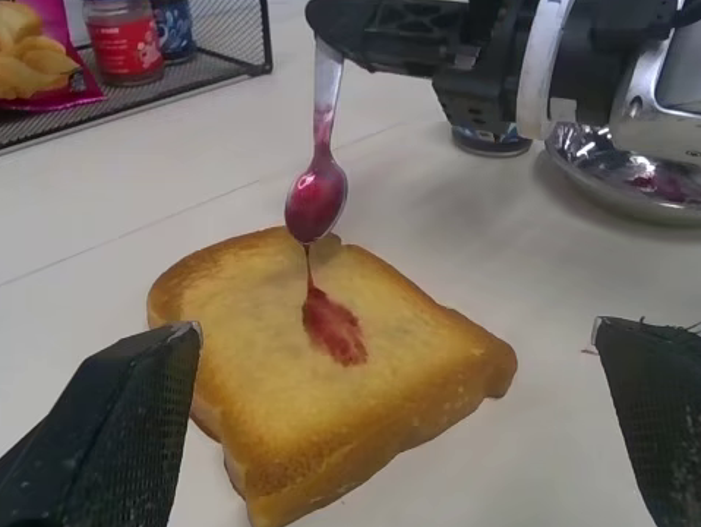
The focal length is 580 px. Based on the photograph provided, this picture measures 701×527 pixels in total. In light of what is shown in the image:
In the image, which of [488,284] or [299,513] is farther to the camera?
[488,284]

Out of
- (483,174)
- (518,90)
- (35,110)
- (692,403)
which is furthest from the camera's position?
(35,110)

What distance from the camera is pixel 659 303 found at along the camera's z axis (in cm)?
27.1

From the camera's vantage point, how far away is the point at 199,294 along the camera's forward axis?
0.801 feet

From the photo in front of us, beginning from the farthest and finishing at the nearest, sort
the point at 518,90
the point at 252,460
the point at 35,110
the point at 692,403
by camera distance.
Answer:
the point at 35,110, the point at 518,90, the point at 252,460, the point at 692,403

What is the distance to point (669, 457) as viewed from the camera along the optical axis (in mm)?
76

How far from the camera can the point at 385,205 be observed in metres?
0.348

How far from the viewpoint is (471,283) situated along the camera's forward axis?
0.938 feet

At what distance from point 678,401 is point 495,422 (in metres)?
0.152

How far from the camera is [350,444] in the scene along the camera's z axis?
18.3cm

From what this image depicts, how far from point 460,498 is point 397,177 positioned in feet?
0.751

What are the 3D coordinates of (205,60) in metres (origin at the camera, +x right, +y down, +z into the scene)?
(-0.144, -0.202, 0.583)

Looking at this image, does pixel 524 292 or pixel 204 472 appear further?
pixel 524 292

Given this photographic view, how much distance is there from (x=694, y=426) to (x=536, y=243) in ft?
0.824

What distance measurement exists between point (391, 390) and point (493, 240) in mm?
146

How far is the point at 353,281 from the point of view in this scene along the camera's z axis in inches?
9.91

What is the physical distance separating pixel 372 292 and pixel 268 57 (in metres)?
0.366

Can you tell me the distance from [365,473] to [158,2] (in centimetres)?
49.1

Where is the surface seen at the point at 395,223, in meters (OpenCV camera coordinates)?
(0.026, -0.023, 0.331)

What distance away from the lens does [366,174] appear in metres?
0.381

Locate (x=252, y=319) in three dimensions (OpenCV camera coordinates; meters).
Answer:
(-0.039, 0.022, 0.229)

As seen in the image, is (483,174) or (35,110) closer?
(483,174)

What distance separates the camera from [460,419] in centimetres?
21.7
